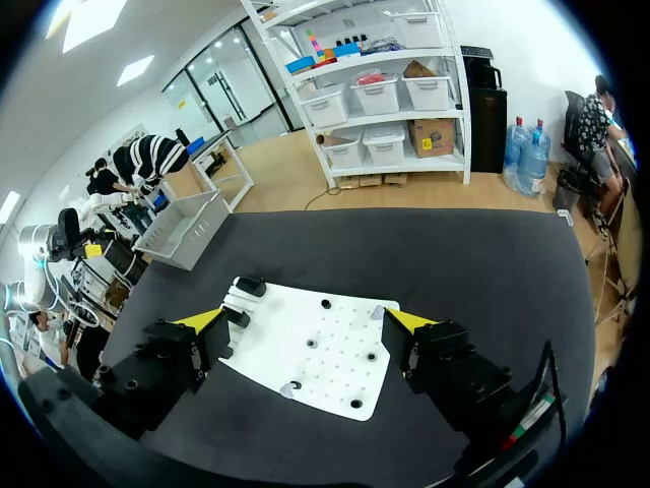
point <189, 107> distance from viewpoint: 3208 mm
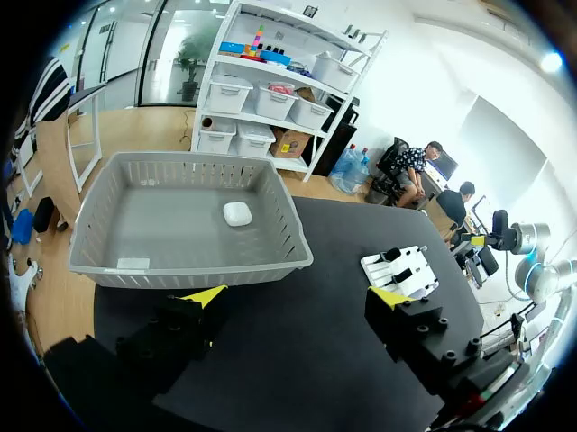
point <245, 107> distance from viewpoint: 1277 mm
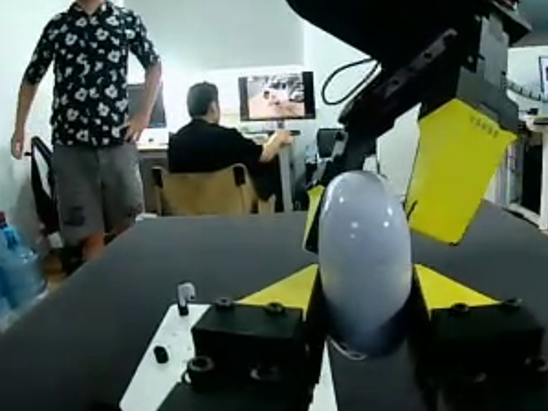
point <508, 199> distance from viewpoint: 2494 mm
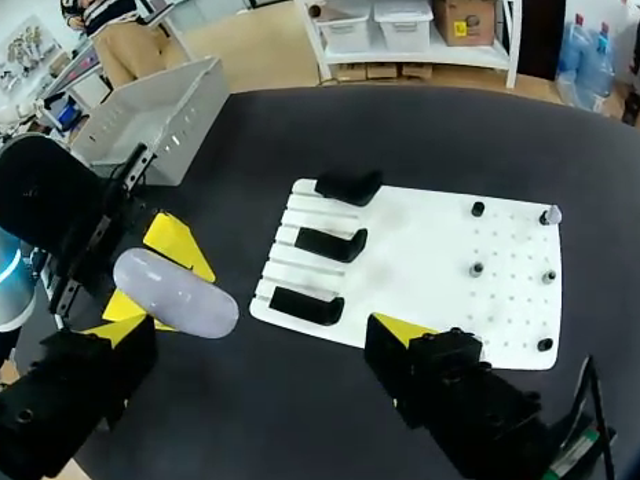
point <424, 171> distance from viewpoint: 295 mm
